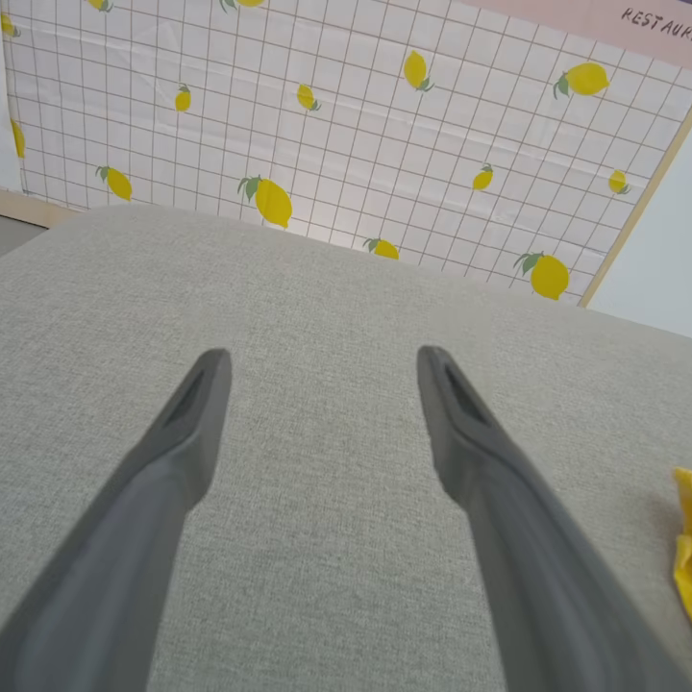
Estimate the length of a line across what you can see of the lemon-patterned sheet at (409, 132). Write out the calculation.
Actual size ≈ 124.8 cm
Edges: (7, 56), (649, 178)
Size in pixels = √((649 - 7)² + (178 - 56)²) = 653 px
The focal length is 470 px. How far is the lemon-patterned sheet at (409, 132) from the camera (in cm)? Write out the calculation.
Distance from the camera = focal length × actual size / size in pixels = 470 × 124.8 / 653 = 89.8 cm
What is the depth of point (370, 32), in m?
0.79
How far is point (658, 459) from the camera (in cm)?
27.5
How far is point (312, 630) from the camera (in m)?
0.17
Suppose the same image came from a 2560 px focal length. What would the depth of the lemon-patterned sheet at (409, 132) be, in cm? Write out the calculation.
Distance from the camera = focal length × actual size / size in pixels = 2560 × 124.8 / 653 = 489.3 cm
